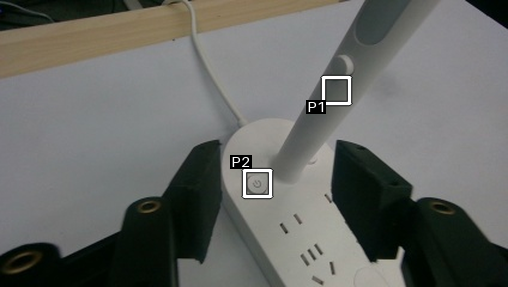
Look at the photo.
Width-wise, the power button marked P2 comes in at 1.6 cm.
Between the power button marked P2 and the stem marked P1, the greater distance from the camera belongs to the power button.
